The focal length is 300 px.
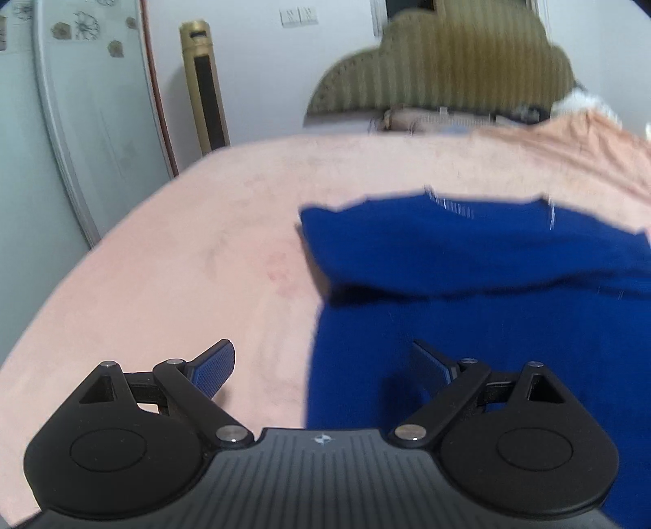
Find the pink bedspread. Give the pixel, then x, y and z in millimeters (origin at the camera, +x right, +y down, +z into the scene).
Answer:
(184, 251), at (-153, -19, 309)

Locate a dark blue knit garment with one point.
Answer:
[468, 259]

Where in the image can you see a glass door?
[81,122]

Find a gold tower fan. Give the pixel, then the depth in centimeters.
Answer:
(202,85), 98.8 centimeters

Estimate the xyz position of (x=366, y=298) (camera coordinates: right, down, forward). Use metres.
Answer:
(0.032, 0.022, 0.223)

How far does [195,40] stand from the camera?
2.864 feet

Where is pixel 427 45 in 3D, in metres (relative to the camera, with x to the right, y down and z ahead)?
(0.512, -1.096, 1.127)

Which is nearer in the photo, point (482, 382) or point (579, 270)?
point (482, 382)

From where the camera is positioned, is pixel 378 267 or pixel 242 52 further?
pixel 242 52

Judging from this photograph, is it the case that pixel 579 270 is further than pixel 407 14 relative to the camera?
No

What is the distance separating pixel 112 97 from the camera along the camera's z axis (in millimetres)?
810

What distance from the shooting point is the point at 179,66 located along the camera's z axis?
3.629 ft

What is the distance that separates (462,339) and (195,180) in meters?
0.519

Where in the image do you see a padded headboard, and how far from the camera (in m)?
(444, 68), 1.201 m

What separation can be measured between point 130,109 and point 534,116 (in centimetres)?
168.8

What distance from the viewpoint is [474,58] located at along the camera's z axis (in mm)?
1160

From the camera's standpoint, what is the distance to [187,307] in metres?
0.235

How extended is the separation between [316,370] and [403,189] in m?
0.302

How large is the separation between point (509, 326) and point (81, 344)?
34.7 centimetres

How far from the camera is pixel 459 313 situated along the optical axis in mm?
201

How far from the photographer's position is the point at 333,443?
0.187 ft

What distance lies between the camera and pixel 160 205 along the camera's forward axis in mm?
439
